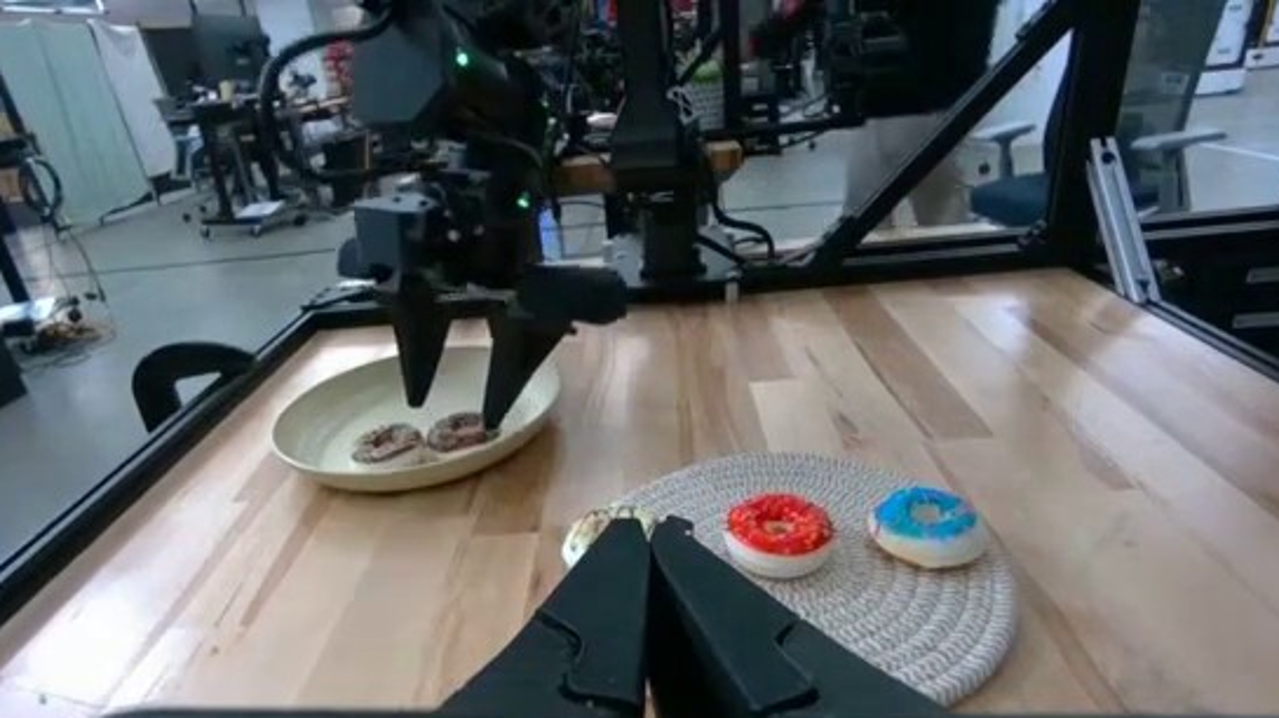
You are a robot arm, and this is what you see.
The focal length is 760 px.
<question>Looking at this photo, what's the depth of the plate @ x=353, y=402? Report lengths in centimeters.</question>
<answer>Depth: 58.7cm.</answer>
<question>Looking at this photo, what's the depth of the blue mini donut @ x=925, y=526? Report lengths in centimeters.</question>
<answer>Depth: 34.9cm.</answer>
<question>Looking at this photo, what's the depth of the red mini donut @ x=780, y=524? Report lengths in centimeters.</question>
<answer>Depth: 36.5cm.</answer>
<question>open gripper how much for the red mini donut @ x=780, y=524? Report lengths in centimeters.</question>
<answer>4.8cm wide.</answer>
